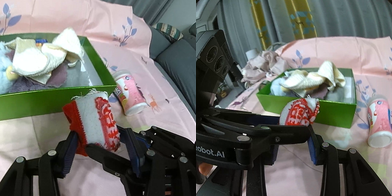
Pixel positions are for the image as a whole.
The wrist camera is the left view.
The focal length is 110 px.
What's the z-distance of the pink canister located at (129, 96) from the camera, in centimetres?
about 25 centimetres

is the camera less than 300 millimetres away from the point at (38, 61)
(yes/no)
yes

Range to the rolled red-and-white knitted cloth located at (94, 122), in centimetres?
about 10 centimetres

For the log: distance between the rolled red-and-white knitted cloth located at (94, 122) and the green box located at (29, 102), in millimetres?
about 106 millimetres

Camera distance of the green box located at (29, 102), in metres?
about 0.14 metres

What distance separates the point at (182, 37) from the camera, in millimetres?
about 749 millimetres

